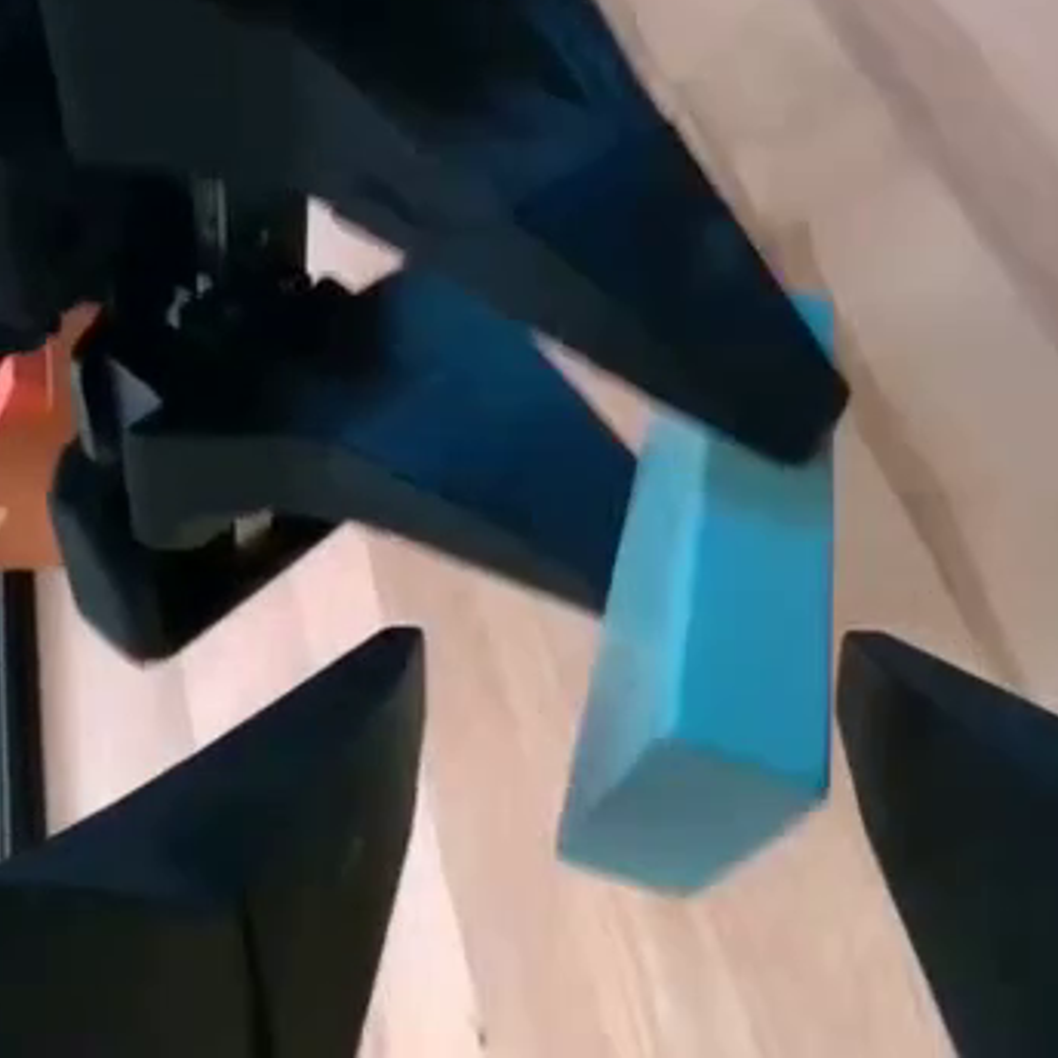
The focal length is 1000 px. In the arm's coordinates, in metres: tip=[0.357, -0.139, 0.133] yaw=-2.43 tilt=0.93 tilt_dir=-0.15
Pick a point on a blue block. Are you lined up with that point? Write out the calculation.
Blue block: pixel (705, 724)
Going straight down, the gripper lands at: (1035, 753)
Offset right in the picture ≈ 0.025 m, ignoring height (the point only appears left of the landing spot because of the viewpoint)
Offset up in the picture ≈ -0.007 m, ignoring height (the point only appears above the landing spot because of the viewpoint)
Picture right, in the arm's axes = (cos(yaw), sin(yaw)) = (cos(-2.43), sin(-2.43)) = (-0.757, -0.653)
Picture up, in the arm's axes = (-sin(yaw), cos(yaw)) = (0.653, -0.757)
Move = offset right · picture right + offset up · picture up = 0.025 · (-0.757, -0.653) + (-0.007) · (0.653, -0.757) = (-0.023, -0.011) m
New position = tip + move = (0.357, -0.139) + (-0.023, -0.011) = (0.334, -0.150) m
Distance to move = √((-0.023)² + (-0.011)²) = 0.025 m
Lined up (within 0.02 m)? 0.025 ≥ 0.02, so no
